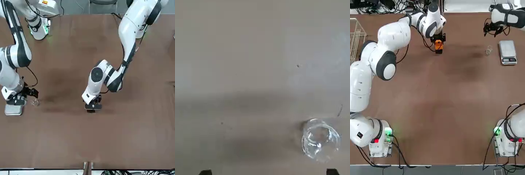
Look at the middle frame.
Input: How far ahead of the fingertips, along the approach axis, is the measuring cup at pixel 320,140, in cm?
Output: 16.3
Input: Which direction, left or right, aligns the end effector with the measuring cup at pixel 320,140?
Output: right
